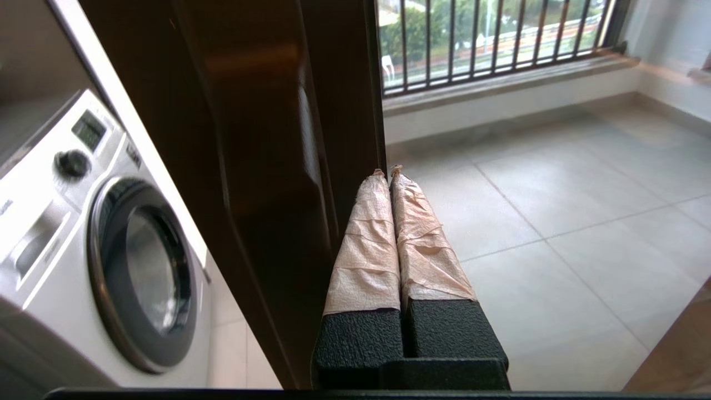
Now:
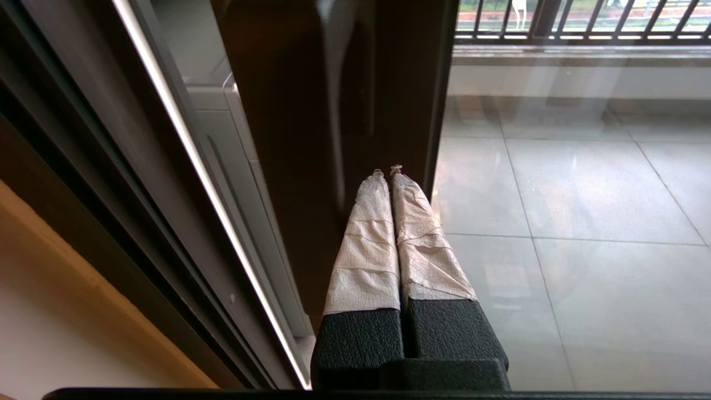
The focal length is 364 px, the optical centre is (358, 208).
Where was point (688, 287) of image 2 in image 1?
[538, 283]
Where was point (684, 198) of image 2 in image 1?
[520, 203]
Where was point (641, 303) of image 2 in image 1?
[505, 310]
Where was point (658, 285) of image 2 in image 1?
[515, 289]
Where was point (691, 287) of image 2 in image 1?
[540, 282]
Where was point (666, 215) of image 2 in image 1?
[509, 222]
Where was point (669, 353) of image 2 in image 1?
[535, 351]
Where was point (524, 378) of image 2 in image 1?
out of view
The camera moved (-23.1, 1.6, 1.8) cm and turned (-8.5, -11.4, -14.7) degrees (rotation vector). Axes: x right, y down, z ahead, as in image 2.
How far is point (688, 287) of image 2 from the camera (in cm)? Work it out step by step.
Match in image 1: (538, 283)
Lens distortion: small
Without the rotation = (538, 283) rotated by (8.5, 11.4, 14.7) degrees = (609, 291)
Disparity in x = 609 − 688 = -79 px
Pixels from centre = 609 − 358 = 251 px
Depth = (focal length × move right − pixels from centre × move ahead) ÷ disparity = (364 × (-23.1) − 251 × 1.8) ÷ (-79) = (-8408.4 − 451.8) ÷ (-79) = -8860.2 ÷ (-79) = 112.2 cm
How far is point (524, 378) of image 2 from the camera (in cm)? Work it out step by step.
Match in image 1: out of view, so can't triangulate
Depth by eye ≈ 95.5 cm
